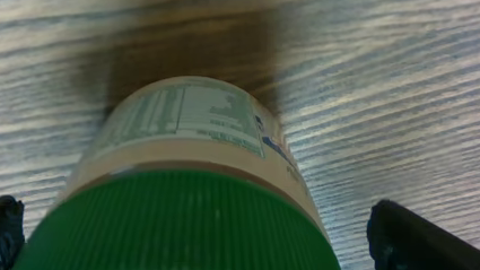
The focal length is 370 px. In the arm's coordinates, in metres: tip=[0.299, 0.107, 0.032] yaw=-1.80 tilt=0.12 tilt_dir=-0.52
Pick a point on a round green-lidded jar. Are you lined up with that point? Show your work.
Round green-lidded jar: pixel (184, 210)
Spot straight below the gripper: (202, 145)
Offset right in the picture ≈ -0.004 m
Offset up in the picture ≈ 0.024 m (as if seen from straight overhead; perspective puts the point's pixel below the landing spot)
Picture right, in the arm's axes = (cos(yaw), sin(yaw)) = (cos(-1.80), sin(-1.80)) = (-0.227, -0.974)
Picture up, in the arm's axes = (-sin(yaw), cos(yaw)) = (0.974, -0.227)
Move = offset right * picture right + offset up * picture up = -0.004 * (-0.227, -0.974) + 0.024 * (0.974, -0.227) = (0.024, -0.002) m
New position = tip + move = (0.299, 0.107) + (0.024, -0.002) = (0.323, 0.105) m
Length of the move = sqrt(0.024^2 + (-0.002)^2) = 0.024 m
Lined up (within 0.02 m)? 0.024 >= 0.02, so no
